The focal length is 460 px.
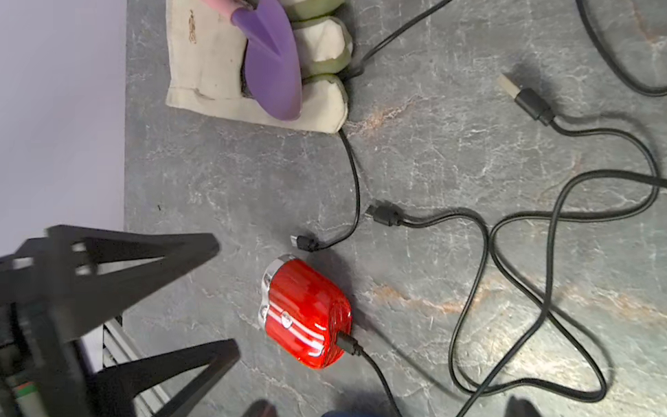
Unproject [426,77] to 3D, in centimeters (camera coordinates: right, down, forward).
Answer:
(5.3, -6.8, 24.9)

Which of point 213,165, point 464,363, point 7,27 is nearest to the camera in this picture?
point 464,363

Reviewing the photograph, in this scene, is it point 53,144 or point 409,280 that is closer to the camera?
point 409,280

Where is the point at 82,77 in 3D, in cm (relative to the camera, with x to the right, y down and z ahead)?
(-29.6, -14.8, 58.1)

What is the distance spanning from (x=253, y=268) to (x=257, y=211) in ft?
0.15

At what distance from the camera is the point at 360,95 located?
0.29 m

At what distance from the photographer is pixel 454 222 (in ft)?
0.81

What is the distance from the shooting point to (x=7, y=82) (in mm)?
542

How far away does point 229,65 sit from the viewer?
14.76 inches

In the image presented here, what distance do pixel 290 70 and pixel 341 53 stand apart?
0.04 m

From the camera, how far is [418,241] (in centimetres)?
26.6

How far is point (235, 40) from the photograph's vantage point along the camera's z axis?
364 millimetres

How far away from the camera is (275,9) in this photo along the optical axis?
0.32 metres

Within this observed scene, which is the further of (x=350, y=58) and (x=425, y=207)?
(x=350, y=58)

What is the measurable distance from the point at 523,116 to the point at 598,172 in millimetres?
43

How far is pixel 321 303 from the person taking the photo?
0.990 ft

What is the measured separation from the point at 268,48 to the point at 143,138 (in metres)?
0.28

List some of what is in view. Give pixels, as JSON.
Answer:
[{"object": "black cable", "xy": [457, 329]}]
